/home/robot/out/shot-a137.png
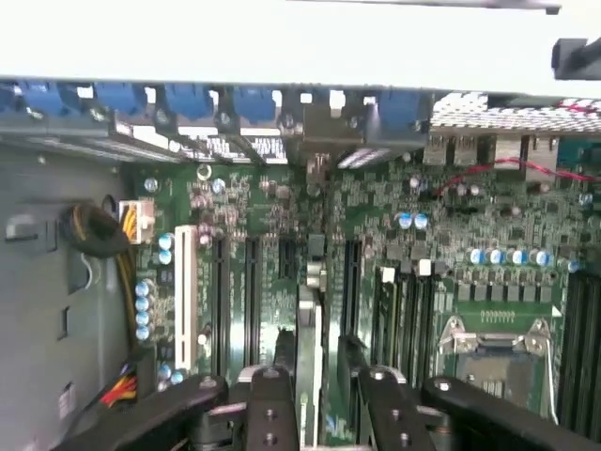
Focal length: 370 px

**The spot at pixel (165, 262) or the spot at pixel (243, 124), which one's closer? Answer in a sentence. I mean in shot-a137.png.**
The spot at pixel (243, 124) and the spot at pixel (165, 262) differ in depth, and the closer of them is the spot at pixel (243, 124).

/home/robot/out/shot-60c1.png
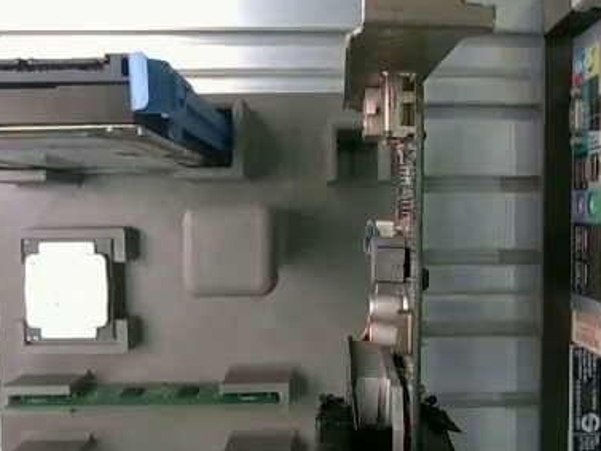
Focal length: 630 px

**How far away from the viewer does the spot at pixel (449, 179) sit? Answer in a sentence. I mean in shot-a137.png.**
The camera's distance to the spot at pixel (449, 179) comes out to 8.9 inches.

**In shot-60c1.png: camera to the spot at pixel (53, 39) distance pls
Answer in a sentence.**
In camera coordinates, the spot at pixel (53, 39) has a depth of 13.9 inches.

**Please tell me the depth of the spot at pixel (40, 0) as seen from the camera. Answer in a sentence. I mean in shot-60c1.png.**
The spot at pixel (40, 0) lies at roughly 13.9 inches from the camera.

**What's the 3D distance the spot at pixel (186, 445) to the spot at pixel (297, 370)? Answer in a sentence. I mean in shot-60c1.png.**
The Euclidean distance from the spot at pixel (186, 445) to the spot at pixel (297, 370) measures 2.9 inches.

